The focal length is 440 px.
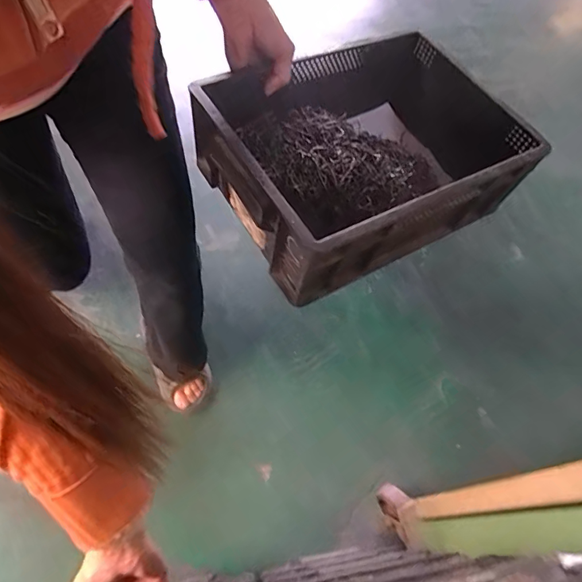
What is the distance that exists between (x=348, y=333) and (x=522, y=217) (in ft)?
2.339

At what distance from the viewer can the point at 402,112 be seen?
635mm

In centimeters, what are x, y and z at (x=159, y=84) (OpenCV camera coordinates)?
(-16.3, -25.7, 54.6)

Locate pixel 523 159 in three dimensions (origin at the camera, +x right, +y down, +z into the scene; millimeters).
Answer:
(249, -141, 470)

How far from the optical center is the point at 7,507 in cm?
85.3

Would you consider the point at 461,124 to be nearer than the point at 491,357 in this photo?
Yes

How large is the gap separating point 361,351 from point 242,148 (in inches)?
27.56

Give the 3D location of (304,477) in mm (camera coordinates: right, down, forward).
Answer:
(29, 396, 933)

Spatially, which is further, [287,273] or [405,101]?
[405,101]

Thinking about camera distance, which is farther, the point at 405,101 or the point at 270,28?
the point at 405,101

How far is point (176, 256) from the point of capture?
59.3 centimetres

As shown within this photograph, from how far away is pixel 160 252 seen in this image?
0.578 meters

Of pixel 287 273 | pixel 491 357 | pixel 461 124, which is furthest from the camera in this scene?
pixel 491 357

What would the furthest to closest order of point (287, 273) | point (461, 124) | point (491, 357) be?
point (491, 357) → point (461, 124) → point (287, 273)

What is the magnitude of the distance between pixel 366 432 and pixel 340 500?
0.481ft

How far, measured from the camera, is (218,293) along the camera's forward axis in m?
1.067

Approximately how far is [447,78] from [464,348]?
0.707 m

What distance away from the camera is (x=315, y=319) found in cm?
104.6

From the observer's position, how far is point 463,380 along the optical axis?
3.435 feet

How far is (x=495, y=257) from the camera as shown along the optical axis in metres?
1.239

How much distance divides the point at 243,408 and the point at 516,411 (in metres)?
0.634

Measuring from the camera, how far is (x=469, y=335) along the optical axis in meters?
1.106

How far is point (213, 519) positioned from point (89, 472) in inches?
26.09
